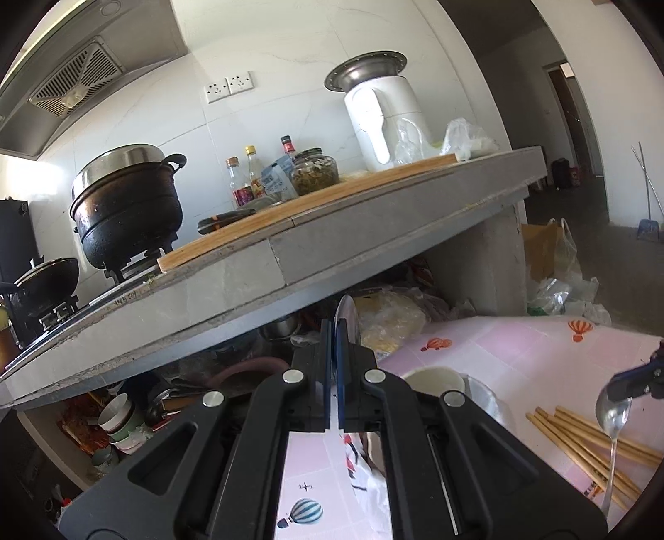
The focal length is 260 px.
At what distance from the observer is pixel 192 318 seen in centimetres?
25.4

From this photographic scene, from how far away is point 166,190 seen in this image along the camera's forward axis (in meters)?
0.445

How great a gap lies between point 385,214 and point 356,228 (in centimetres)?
4.2

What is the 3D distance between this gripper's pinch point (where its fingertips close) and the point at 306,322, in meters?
0.616

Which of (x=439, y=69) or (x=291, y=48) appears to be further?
(x=439, y=69)

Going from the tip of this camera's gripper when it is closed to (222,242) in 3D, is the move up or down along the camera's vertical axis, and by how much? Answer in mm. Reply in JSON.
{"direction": "up", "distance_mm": 58}

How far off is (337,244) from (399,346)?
0.939 feet

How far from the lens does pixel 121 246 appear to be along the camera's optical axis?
0.362m

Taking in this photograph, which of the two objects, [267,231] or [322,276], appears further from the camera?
[322,276]

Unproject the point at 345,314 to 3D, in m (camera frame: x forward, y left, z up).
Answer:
(0.131, -0.006, -0.026)

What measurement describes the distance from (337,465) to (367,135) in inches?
28.67

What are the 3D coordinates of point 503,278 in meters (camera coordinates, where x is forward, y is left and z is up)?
(0.464, -0.367, -0.030)

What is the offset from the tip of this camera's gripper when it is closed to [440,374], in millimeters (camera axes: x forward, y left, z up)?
(24, -74, -41)

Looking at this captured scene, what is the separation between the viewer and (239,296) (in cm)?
26.7

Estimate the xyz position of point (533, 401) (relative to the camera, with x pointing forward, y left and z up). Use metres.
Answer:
(0.225, -0.268, -0.184)

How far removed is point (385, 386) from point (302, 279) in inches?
8.59

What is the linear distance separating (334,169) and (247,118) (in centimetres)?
40.5

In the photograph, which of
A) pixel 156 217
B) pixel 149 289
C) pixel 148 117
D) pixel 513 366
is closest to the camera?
pixel 149 289

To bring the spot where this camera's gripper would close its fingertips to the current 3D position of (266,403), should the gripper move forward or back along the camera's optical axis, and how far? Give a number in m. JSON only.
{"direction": "back", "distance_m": 0.065}

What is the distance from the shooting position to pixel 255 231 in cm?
27.0

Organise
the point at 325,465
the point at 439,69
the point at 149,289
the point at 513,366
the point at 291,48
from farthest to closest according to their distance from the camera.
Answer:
the point at 439,69, the point at 291,48, the point at 513,366, the point at 325,465, the point at 149,289

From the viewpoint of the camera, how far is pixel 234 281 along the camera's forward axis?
26.4 centimetres

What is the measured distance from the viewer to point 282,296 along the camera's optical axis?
0.921 ft

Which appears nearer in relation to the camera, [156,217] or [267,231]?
[267,231]

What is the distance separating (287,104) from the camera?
764 millimetres

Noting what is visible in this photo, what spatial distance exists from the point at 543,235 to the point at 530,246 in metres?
0.130

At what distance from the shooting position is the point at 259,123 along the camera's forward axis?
2.461ft
